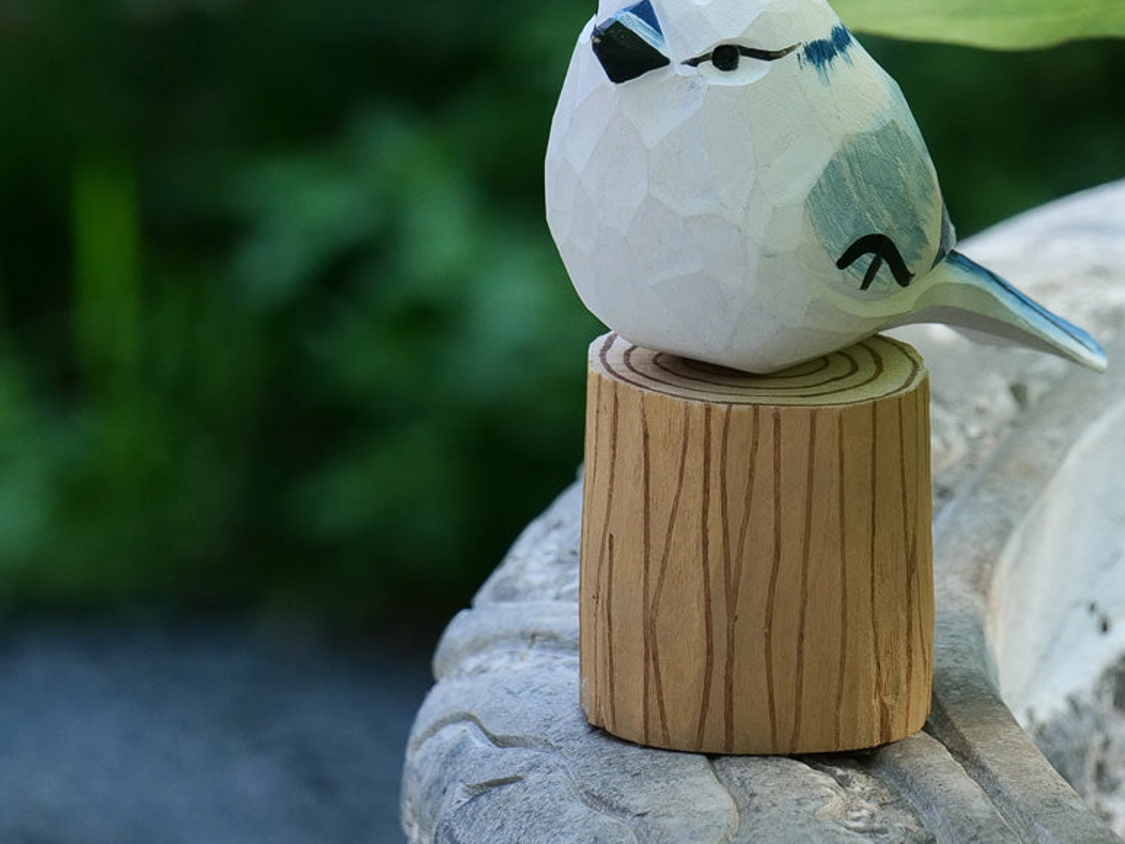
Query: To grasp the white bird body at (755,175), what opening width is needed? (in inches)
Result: around 2.0 in
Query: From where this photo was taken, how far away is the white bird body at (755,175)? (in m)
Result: around 0.406 m
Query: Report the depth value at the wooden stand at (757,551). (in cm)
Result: around 41.0 cm
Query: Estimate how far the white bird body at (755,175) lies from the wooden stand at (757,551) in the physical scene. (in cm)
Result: around 5.1 cm
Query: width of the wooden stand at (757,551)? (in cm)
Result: around 4.7 cm
